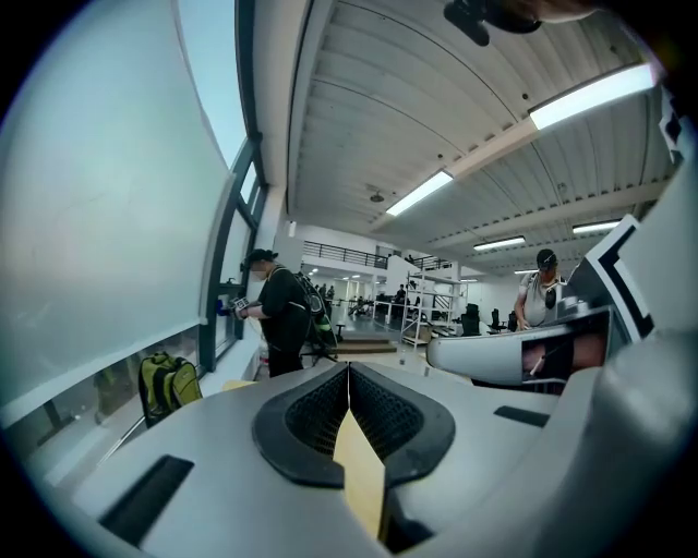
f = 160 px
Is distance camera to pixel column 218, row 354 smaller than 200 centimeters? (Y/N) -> Y
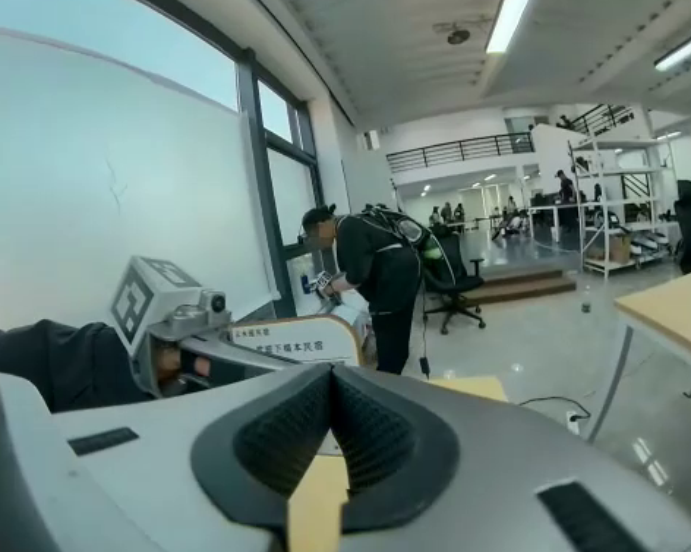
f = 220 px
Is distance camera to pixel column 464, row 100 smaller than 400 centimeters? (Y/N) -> Y
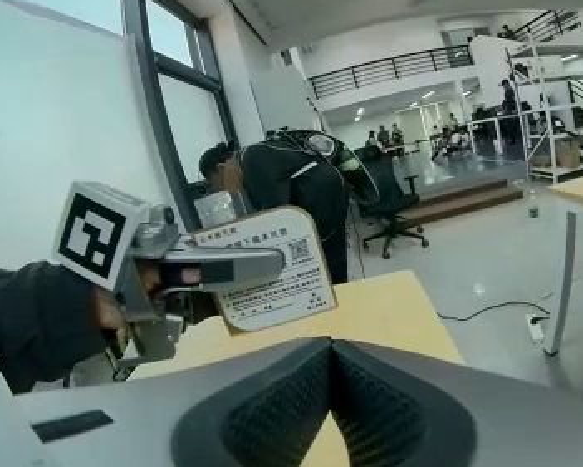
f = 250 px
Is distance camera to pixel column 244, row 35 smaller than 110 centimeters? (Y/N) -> N
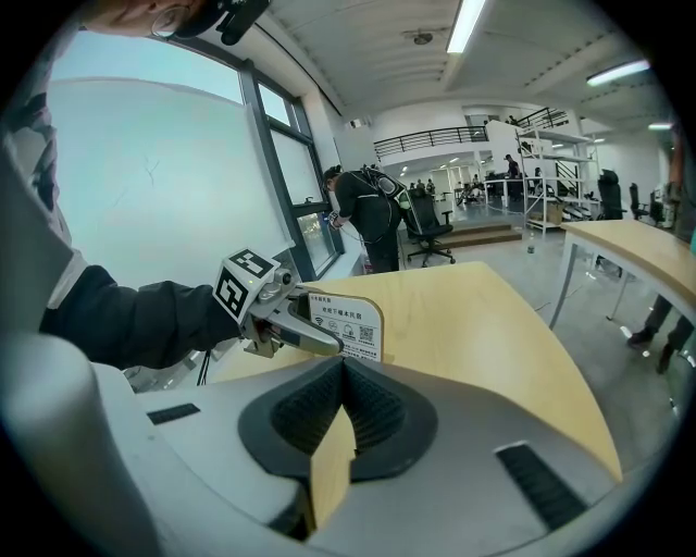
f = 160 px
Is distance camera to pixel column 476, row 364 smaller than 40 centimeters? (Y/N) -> Y
